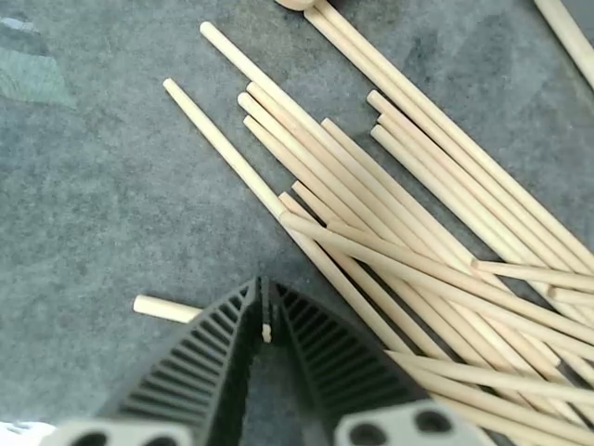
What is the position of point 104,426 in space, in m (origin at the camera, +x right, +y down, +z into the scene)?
(-0.032, 0.034, 0.071)

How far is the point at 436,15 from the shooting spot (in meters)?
0.199

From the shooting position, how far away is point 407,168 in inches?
6.81

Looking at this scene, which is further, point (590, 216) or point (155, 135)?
point (590, 216)

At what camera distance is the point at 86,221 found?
0.148 meters

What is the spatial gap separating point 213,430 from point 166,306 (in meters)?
0.075

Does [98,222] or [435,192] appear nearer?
[98,222]

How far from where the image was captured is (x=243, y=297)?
121 mm

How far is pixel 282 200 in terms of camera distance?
0.522ft

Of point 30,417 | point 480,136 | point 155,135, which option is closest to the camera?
point 30,417

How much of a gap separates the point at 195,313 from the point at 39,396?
0.175 ft

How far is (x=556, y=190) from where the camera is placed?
18.7cm

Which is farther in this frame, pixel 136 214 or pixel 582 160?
pixel 582 160

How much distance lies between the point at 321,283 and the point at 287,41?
10.4 cm

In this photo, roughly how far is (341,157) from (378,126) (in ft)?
0.072

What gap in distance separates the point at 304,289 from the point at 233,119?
73 millimetres

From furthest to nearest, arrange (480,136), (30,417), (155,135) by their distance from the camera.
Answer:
(480,136)
(155,135)
(30,417)

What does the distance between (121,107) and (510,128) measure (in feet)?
0.546

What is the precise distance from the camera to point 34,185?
0.147 m

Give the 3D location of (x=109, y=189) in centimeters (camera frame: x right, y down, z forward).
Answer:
(-6.7, -1.3, 15.2)

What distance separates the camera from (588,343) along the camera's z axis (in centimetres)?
16.8

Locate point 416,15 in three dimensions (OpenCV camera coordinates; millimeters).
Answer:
(56, -97, 197)

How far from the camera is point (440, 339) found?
0.528ft
